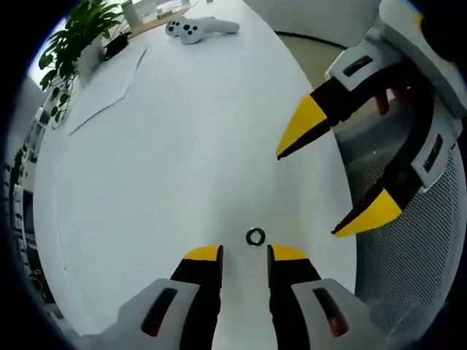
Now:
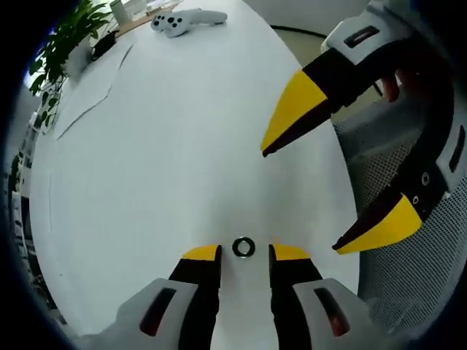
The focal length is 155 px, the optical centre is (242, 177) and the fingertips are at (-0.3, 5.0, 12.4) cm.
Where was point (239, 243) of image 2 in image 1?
[251, 233]
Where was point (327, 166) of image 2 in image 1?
[327, 170]
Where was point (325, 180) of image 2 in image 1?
[325, 181]
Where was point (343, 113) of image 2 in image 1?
[341, 126]
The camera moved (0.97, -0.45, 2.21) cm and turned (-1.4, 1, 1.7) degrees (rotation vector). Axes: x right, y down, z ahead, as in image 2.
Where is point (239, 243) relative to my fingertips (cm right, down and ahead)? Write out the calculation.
Same point in image 1: (251, 233)
Lens distortion: small
Without the rotation = (251, 233) rotated by (1.4, -1, -1.7) degrees = (250, 228)
Shift in y = 228 - 243 = -15 px
Pixels from centre = 228 - 177 = 51 px
Depth = (focal length * move down - pixels from centre * move ahead) / shift = (155 * (-0.45) - 51 * 2.21) / (-15) = (-69.75 - 112.71) / (-15) = -182.46 / (-15) = 12.2 cm
Right of the camera ~ -0.2 cm
Down from the camera ~ 5.5 cm
Offset = (right, down, depth) - fingertips = (-0.2, 5.5, 12.2) - (-0.3, 5.0, 12.4) = (0.1, 0.5, -0.2) cm
Would the fingertips close on that exact spot? yes
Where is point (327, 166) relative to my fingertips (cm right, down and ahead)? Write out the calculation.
Same point in image 1: (327, 170)
Lens distortion: too large to triangulate
Depth ~ 14.2 cm
Right of the camera ~ 8.7 cm
Down from the camera ~ -1.2 cm
Offset = (right, down, depth) - fingertips = (8.7, -1.2, 14.2) - (-0.3, 5.0, 12.4) = (9.0, -6.2, 1.8) cm
Would the fingertips close on that exact spot? no
